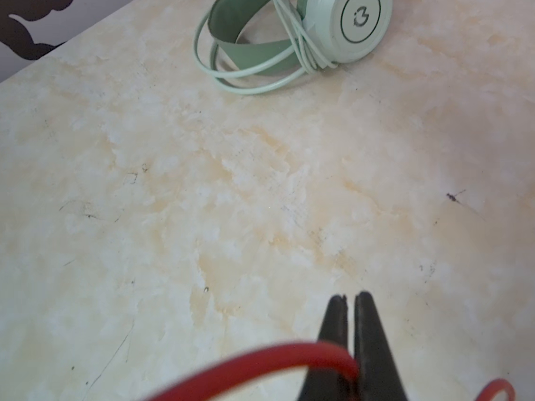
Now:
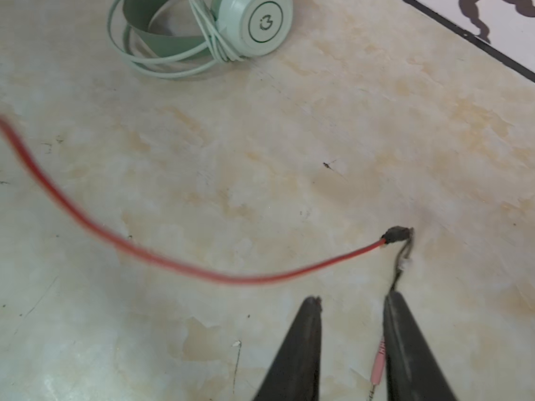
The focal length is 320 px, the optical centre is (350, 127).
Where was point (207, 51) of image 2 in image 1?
[294, 56]
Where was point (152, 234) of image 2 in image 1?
[231, 286]
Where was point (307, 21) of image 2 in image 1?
[407, 16]
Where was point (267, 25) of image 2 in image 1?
[362, 20]
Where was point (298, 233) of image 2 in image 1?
[419, 298]
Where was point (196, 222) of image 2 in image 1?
[283, 274]
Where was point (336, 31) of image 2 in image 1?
[446, 23]
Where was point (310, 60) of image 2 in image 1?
[415, 60]
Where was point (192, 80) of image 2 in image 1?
[279, 96]
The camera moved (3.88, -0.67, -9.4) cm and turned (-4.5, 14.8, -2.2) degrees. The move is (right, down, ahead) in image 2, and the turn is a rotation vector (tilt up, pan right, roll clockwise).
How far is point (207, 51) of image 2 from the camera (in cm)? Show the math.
Match in image 1: (294, 56)
Lens distortion: small
With the camera's turn undone = (294, 56) rotated by (4.5, -14.8, 2.2) degrees = (204, 18)
Shift in y = 18 - 51 = -33 px
Pixels from centre = 18 - 127 = -109 px
Depth = (focal length * move down - pixels from centre * move ahead) / shift = (320 * (-0.67) - (-109) * (-9.4)) / (-33) = (-214.4 - 1024.6) / (-33) = -1239 / (-33) = 37.5 cm
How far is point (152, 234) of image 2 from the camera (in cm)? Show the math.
Match in image 1: (231, 286)
Lens distortion: small, but non-square pixels can throw off triangulation
Depth ~ 31.9 cm
